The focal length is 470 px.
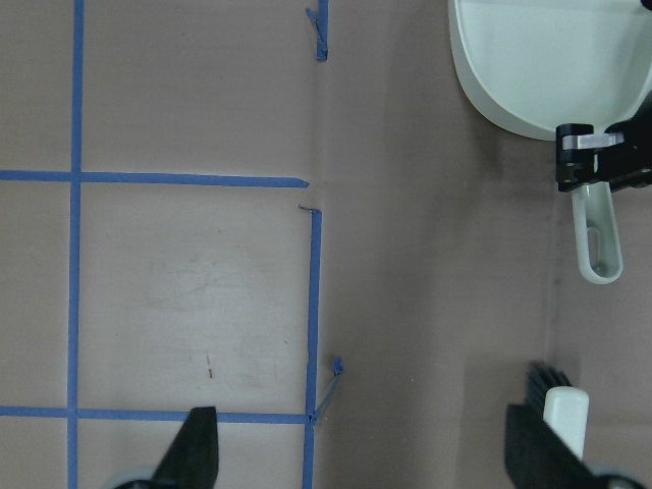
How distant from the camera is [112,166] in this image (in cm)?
47.0

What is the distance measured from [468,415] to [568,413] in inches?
3.83

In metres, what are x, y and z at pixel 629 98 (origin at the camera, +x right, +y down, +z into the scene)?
(0.296, -0.146, 0.464)

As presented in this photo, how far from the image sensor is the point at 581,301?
0.48 meters

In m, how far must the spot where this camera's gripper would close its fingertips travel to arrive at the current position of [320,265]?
0.32

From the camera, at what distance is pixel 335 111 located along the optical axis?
47.0 cm

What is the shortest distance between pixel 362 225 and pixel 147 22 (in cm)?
29.2

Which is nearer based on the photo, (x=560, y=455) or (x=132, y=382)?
(x=560, y=455)

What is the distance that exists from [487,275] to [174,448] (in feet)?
1.35

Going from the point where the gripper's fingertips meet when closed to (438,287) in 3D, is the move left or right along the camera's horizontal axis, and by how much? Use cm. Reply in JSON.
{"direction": "right", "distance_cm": 9.8}

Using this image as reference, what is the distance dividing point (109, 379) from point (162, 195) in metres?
0.19

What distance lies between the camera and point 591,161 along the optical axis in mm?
341

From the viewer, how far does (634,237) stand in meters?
0.48

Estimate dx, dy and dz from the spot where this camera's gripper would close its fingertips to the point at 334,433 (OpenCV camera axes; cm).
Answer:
(-0.6, 13.3, 32.0)

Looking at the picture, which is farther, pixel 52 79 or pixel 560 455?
pixel 52 79

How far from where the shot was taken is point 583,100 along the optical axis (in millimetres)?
470

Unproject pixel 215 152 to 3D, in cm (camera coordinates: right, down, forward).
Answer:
(-11.3, -9.4, 47.0)

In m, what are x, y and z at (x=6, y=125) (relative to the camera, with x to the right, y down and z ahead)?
(-0.320, -0.120, 0.467)

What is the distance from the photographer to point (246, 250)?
0.47 meters

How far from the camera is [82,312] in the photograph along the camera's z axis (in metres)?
0.47

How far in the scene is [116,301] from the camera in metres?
0.47

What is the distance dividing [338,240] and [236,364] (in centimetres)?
16.1

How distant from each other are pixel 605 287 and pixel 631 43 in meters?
0.24

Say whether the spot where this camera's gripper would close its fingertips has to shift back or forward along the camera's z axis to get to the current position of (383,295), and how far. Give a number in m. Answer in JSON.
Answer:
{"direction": "forward", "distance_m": 0.316}
